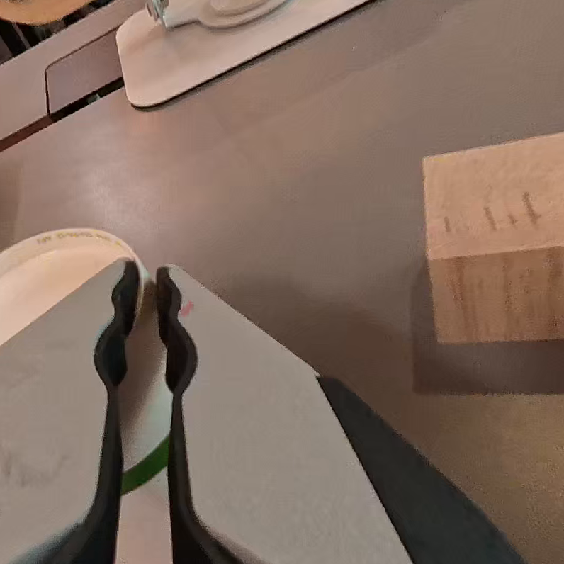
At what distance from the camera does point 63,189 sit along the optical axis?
38.7 cm

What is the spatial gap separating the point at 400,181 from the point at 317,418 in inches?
9.08

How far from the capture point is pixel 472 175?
22.3 centimetres

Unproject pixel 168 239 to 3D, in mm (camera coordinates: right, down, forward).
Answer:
(-66, -24, 323)

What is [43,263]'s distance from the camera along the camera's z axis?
150 millimetres

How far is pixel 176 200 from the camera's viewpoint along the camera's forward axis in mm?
343

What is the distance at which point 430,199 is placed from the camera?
22.2cm

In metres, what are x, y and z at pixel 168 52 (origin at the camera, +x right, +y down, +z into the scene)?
(-0.093, -0.182, 0.456)

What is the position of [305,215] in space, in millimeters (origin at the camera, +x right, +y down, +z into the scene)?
(8, -34, 307)

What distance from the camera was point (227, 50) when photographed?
16.91 inches

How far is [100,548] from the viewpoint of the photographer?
0.068 metres

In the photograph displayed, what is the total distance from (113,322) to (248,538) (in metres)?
0.051

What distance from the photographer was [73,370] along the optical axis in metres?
0.089

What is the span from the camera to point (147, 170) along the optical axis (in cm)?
37.1
